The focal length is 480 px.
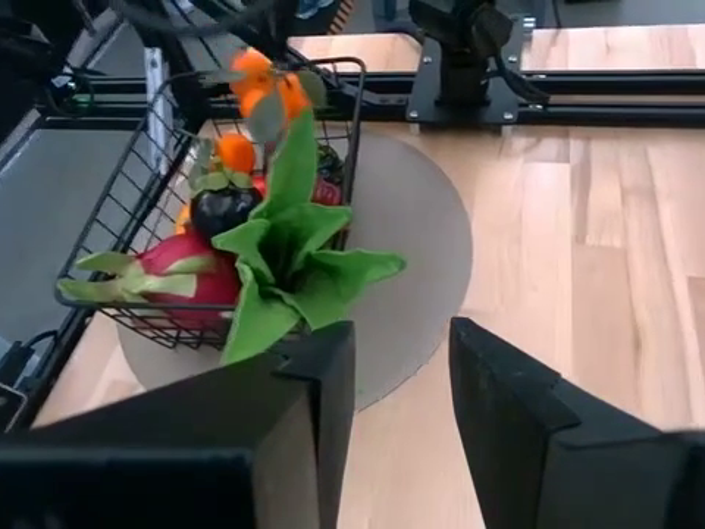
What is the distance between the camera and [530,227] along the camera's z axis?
46.4cm

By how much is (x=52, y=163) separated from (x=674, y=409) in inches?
95.58

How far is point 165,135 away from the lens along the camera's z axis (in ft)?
1.982

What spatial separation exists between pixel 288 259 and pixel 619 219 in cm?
35.2

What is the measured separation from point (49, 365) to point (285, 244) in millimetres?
364

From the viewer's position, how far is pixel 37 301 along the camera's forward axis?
65.01 inches

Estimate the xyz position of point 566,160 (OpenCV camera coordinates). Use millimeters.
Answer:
(229, -111, 503)

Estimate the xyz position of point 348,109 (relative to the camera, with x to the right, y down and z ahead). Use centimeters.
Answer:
(-0.4, -19.3, 58.7)

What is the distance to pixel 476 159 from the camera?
0.528m

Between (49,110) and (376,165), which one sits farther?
(49,110)

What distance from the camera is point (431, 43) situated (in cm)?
61.7

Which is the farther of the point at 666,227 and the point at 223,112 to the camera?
the point at 223,112

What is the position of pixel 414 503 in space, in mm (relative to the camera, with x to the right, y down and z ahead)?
(46, 176, 347)

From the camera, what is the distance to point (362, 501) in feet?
1.163

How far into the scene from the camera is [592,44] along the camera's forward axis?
23.52 inches

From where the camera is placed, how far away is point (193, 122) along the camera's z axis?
65.0 centimetres

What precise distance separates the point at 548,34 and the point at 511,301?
1.362ft

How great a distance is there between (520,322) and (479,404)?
13.83 inches

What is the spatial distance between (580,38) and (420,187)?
0.318 metres

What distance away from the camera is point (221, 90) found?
660mm

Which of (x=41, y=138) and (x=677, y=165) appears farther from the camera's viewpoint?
(x=41, y=138)

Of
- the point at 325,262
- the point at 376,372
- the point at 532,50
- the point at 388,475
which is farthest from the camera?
the point at 532,50

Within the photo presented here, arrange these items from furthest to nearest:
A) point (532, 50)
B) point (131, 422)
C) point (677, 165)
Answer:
point (532, 50), point (677, 165), point (131, 422)
